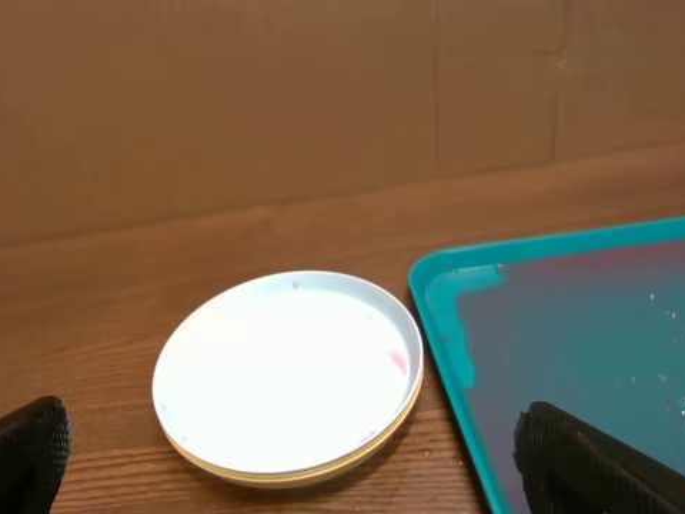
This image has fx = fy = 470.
Judging by the image, how wide do you think the smeared plate is?

180 mm

